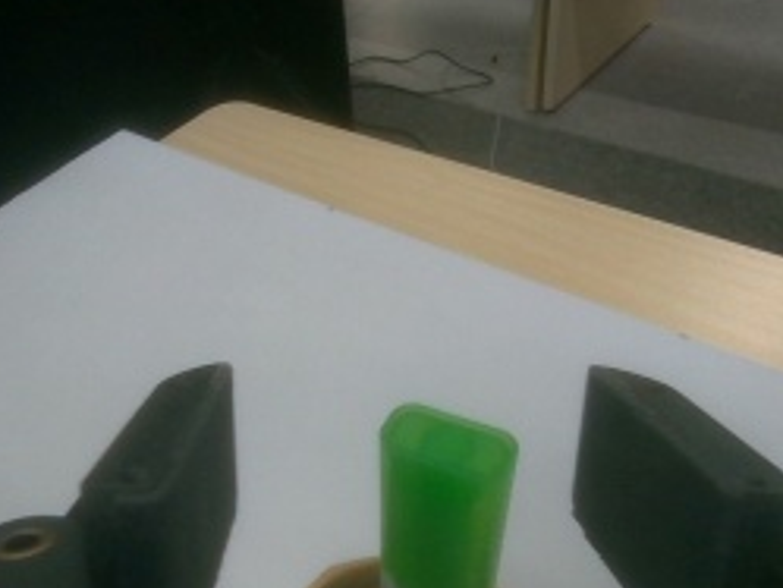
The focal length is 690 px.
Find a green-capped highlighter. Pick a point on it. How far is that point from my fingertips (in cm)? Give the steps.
Where the fingertips would meet: pixel (399, 408), depth ≈ 11.2 cm
Green-capped highlighter: pixel (451, 457), depth ≈ 11.9 cm
Forward = object depth - fingertip depth = 11.9 - 11.2 = 0.7 cm
Right of the fingertips ≈ 1.0 cm
Down from the fingertips ≈ 0.9 cm
Distance = √(forward² + right² + down²) = √(0.7² + 1.0² + 0.9²) = 1.5 cm
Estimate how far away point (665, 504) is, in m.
0.08
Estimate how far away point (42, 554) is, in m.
0.07
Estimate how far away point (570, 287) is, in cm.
35.1
